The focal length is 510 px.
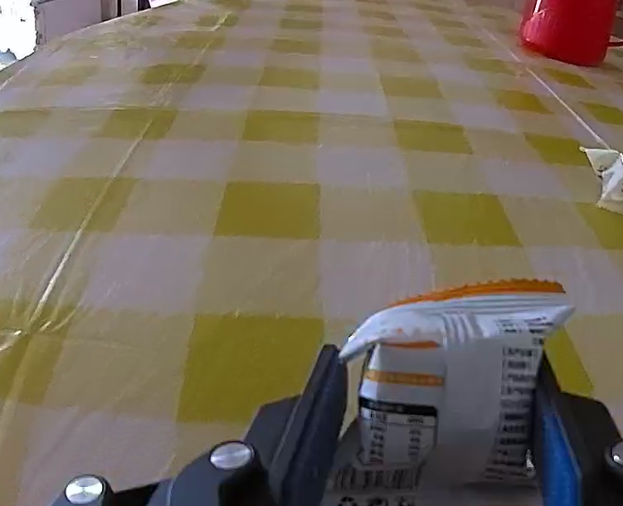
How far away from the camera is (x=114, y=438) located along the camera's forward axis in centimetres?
17.3

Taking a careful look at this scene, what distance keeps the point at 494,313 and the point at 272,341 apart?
12.4 centimetres

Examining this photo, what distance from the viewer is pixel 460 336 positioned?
0.101 meters

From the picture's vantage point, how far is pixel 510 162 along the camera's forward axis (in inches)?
14.28

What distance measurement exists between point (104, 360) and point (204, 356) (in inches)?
1.73

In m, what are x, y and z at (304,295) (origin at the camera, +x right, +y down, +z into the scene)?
(-0.003, 0.020, 0.238)

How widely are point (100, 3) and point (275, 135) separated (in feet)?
9.763

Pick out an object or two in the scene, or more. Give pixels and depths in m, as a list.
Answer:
- yellow checked table (188, 219): 0.281 m

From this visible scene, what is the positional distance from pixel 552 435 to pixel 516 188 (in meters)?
0.276

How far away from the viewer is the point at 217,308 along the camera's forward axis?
23.0 centimetres

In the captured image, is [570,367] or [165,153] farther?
[165,153]

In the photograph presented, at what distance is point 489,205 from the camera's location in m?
0.309

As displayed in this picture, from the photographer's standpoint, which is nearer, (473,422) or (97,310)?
(473,422)

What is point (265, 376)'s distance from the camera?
20.0cm

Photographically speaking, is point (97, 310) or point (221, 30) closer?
point (97, 310)

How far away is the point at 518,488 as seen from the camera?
98 mm

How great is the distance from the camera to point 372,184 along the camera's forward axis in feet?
1.053

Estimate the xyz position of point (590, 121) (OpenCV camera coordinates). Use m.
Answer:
(0.278, -0.135, 0.451)
